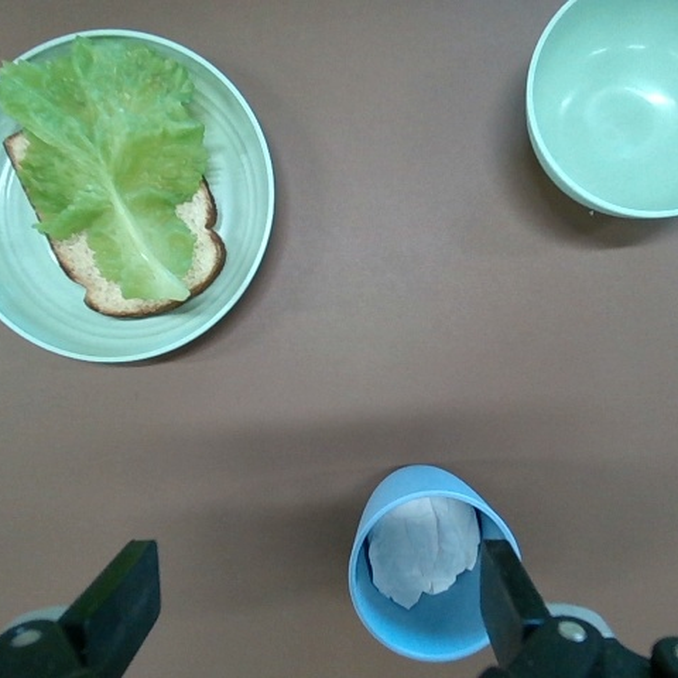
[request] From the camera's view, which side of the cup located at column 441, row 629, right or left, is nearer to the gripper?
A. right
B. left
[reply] B.
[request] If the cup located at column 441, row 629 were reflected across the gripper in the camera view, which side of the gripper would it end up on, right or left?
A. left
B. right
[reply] A.
